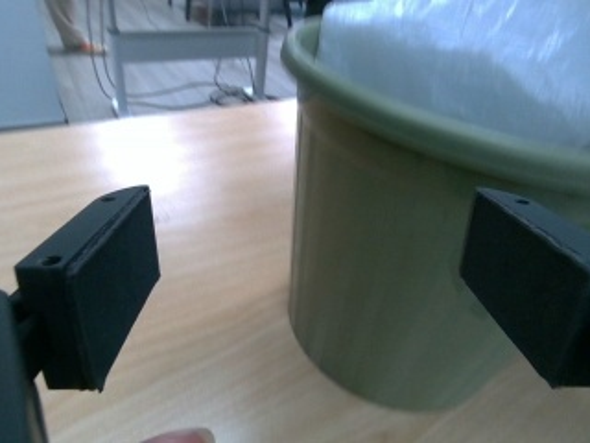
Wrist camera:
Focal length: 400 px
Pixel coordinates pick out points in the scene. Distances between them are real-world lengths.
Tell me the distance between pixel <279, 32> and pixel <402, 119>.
It comes to 381.2 cm.
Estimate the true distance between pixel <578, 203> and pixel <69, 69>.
I get 274.7 cm.
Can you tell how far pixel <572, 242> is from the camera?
Depth: 7.9 cm.
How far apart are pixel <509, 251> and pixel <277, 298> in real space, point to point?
My estimate is 24.8 cm.
